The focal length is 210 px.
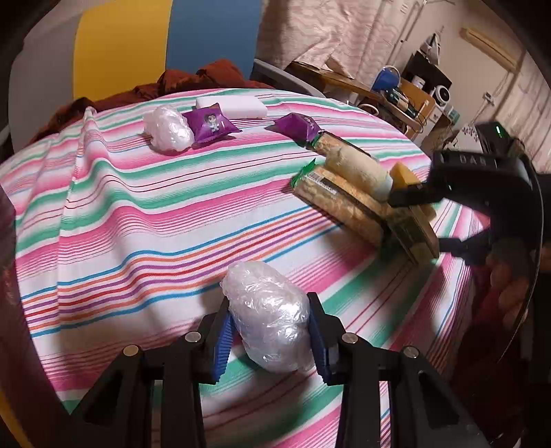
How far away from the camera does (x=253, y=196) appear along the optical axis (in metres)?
0.184

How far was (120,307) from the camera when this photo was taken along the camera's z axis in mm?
99

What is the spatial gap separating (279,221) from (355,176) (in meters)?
0.099

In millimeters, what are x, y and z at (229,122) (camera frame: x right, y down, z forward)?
(-48, -137, 215)

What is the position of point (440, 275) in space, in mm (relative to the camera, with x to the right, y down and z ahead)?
(199, 40, 188)

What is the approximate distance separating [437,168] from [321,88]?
0.845 metres

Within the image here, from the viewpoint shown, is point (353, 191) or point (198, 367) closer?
point (198, 367)

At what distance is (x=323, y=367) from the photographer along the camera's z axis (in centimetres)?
6.8

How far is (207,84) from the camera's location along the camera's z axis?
31.8 centimetres

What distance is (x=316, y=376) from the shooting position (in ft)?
0.348

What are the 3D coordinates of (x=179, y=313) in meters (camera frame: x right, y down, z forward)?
(-0.052, 0.041, 0.108)

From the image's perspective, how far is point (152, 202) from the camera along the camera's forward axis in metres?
0.150

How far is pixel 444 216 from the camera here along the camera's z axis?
0.282 m

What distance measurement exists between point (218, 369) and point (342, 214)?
0.158 m

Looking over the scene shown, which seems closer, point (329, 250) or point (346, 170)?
point (329, 250)

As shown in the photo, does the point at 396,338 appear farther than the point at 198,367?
Yes

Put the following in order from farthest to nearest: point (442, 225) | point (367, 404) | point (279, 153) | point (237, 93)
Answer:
point (237, 93)
point (442, 225)
point (279, 153)
point (367, 404)

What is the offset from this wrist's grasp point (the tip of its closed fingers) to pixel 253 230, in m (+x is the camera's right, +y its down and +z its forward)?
(-0.013, -0.043, 0.031)

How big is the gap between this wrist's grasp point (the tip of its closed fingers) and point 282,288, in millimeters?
29

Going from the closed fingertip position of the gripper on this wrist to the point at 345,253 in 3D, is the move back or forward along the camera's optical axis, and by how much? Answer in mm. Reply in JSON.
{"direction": "forward", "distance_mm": 40}

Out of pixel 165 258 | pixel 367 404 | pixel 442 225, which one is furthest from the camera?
pixel 442 225

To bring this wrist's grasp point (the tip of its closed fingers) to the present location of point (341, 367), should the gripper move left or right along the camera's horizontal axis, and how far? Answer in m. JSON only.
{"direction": "right", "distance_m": 0.026}

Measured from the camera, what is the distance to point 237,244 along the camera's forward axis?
0.492 ft

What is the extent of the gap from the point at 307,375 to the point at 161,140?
23.6 cm

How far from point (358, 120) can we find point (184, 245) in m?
0.487

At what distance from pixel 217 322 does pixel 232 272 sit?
0.099 ft

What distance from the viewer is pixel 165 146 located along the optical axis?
18.1 centimetres
